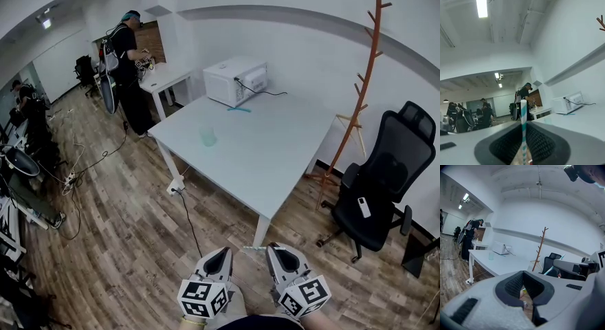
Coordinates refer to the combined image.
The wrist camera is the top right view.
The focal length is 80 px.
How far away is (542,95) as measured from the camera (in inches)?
94.11

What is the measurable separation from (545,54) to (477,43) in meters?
2.335

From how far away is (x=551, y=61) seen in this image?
176.2 cm

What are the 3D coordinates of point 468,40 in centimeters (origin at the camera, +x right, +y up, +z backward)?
(-194.4, 152.5, -219.4)

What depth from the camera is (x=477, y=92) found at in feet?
17.977

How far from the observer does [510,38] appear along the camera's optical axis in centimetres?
258.8

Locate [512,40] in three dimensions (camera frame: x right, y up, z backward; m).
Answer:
(-0.394, 1.559, -2.624)

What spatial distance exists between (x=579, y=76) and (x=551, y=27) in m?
1.269

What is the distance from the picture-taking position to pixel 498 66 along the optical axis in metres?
2.232

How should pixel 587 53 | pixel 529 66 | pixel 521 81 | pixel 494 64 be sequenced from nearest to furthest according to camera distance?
pixel 587 53
pixel 494 64
pixel 529 66
pixel 521 81

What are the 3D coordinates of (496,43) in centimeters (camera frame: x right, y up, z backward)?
(-92.7, 139.7, -245.9)

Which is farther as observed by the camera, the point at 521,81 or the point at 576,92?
the point at 521,81

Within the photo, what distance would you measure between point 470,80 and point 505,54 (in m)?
4.418

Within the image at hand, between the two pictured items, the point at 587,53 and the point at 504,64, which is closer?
the point at 587,53

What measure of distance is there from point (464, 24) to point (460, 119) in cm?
262.2

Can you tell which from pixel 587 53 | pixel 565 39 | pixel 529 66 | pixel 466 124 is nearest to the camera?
pixel 587 53

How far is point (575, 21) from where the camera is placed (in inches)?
35.17

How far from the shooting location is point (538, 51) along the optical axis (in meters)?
2.251

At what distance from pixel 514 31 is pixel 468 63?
1.851m

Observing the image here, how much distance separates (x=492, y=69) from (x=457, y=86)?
5.436 m

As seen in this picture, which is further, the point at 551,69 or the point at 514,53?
the point at 514,53

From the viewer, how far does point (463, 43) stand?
7.196 ft

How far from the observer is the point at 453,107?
4.983 feet
